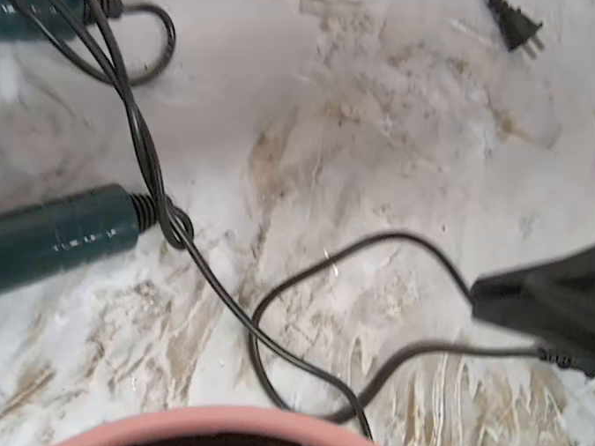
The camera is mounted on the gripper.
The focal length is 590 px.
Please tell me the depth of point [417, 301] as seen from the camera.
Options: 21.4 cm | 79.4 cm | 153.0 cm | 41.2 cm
41.2 cm
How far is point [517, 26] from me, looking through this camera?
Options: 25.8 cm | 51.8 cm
51.8 cm
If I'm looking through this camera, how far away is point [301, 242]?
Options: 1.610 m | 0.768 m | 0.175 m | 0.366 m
0.366 m
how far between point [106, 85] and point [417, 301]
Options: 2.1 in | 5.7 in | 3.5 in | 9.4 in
9.4 in
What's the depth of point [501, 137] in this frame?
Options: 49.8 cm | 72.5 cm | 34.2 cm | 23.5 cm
49.8 cm
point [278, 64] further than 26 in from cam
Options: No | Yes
No
